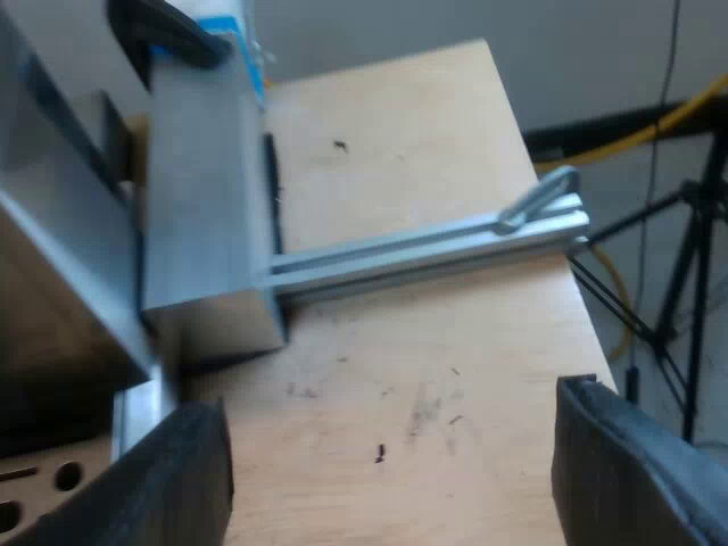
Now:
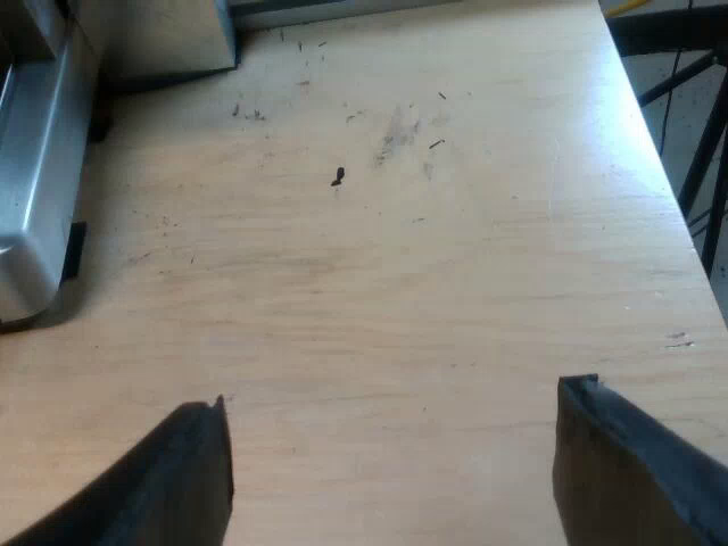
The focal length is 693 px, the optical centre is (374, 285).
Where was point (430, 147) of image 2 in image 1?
[450, 422]
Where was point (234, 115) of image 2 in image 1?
[290, 393]
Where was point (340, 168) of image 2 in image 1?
[381, 445]
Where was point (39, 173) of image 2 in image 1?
hidden
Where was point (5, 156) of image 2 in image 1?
hidden
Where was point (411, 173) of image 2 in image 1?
[437, 449]
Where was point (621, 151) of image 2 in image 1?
hidden
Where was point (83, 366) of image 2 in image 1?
out of view
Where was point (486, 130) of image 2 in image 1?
[493, 405]
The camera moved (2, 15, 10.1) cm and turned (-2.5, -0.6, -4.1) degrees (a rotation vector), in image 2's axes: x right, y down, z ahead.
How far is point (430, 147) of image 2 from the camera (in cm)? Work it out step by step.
Same point in image 1: (450, 422)
Lens distortion: small
Without the rotation = (450, 422) rotated by (2.5, 0.6, 4.1) degrees = (448, 396)
Shift in y = 396 - 147 = 249 px
Pixels from centre = 396 - 285 = 111 px
Depth = (focal length · move down - pixels from centre · move ahead) / shift = (693 · 15 - 111 · 10.1) / 249 = (10395 - 1121.1) / 249 = 9273.9 / 249 = 37.2 cm
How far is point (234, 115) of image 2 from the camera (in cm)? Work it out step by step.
Same point in image 1: (290, 393)
Lens distortion: small
Without the rotation = (290, 393) rotated by (2.5, 0.6, 4.1) degrees = (291, 356)
Shift in y = 356 - 115 = 241 px
Pixels from centre = 356 - 285 = 71 px
Depth = (focal length · move down - pixels from centre · move ahead) / shift = (693 · 15 - 71 · 10.1) / 241 = (10395 - 717.1) / 241 = 9677.9 / 241 = 40.2 cm
